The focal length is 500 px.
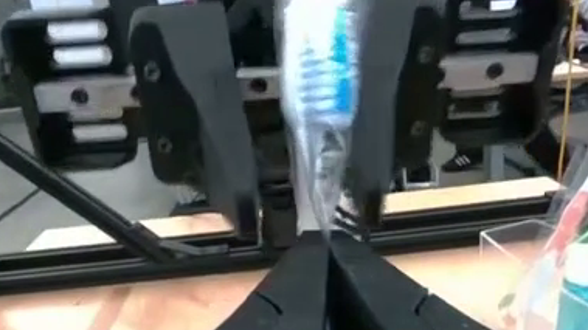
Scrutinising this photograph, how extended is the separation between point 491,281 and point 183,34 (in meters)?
0.434

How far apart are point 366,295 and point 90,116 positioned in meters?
0.133

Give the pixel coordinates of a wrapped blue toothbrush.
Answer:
[317,78]

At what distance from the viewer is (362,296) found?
0.075m

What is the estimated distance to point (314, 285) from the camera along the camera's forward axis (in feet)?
0.253

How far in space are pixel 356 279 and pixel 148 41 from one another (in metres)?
0.102

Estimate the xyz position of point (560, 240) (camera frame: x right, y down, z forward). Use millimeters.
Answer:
(194, 55, 371)

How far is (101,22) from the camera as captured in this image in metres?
0.159

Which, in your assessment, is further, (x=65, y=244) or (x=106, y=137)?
(x=65, y=244)

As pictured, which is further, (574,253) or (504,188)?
(504,188)

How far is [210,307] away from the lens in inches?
19.19

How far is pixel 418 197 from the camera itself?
2.252 feet

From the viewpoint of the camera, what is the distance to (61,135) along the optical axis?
0.177 m

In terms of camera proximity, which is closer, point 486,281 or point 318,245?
point 318,245

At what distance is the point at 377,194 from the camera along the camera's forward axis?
11.0 centimetres

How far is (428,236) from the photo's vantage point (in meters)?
0.553

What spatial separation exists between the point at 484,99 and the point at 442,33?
1.52 inches

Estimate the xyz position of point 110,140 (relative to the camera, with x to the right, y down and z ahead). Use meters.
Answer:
(-0.068, -0.009, 0.181)
